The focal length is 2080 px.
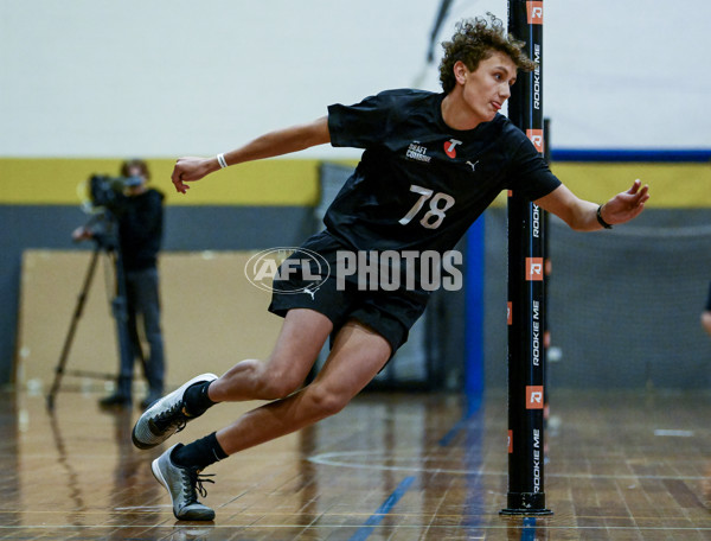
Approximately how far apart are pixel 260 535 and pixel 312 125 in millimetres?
1402

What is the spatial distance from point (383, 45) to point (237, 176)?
2.12 meters

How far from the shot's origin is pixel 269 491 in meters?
8.72

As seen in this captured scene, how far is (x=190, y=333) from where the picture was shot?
21.2 meters

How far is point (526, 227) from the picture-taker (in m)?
7.72

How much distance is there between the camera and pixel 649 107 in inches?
832

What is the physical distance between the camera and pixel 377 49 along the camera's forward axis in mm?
21437

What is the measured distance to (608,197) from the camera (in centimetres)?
2139

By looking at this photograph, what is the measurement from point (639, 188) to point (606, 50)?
14.5 m

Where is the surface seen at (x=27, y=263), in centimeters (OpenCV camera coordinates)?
(-339, -7, 2159)

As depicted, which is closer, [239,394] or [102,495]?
[239,394]

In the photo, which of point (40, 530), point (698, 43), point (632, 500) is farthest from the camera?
point (698, 43)

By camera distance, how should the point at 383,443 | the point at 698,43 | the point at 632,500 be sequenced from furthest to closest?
the point at 698,43 > the point at 383,443 > the point at 632,500

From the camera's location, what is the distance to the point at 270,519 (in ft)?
24.3

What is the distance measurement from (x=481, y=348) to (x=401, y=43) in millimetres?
3271

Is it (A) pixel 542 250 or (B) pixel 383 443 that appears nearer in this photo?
(A) pixel 542 250

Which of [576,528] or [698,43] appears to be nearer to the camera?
[576,528]

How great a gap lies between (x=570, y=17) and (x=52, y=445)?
10.1 metres

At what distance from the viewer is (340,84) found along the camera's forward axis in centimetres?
2148

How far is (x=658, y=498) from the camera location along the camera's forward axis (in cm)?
839

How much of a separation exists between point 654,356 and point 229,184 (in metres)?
4.81

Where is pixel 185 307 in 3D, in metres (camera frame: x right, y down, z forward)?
(-1.73, 0.38, 21.22)

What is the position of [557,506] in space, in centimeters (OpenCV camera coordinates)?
(78, 91, 805)
